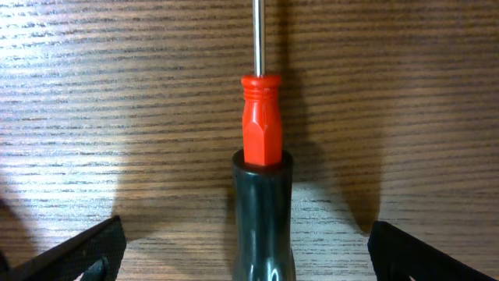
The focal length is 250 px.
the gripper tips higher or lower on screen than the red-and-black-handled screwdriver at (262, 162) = Lower.
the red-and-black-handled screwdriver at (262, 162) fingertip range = 3.9 cm.
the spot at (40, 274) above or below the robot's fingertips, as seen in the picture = Below.
